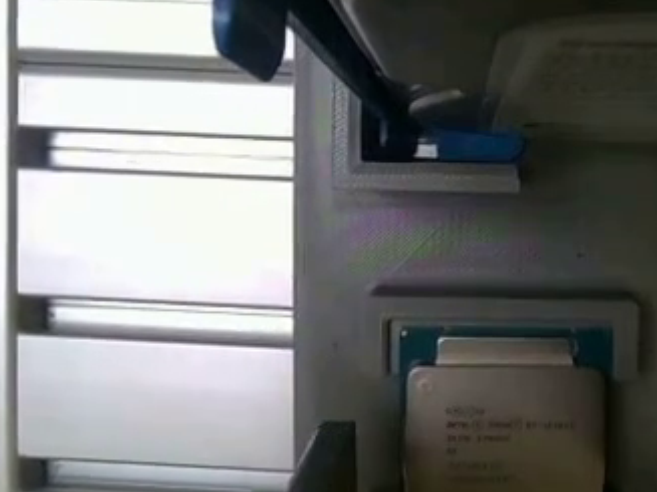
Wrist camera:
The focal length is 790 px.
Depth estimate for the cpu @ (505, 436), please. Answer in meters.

About 0.164 m.

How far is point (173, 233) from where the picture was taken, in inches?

About 7.6 in.

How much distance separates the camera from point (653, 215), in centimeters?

About 16.7 cm.

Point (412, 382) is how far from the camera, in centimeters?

About 16.7 cm.

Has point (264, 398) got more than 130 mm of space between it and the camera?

Yes.

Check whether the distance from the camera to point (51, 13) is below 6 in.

No.

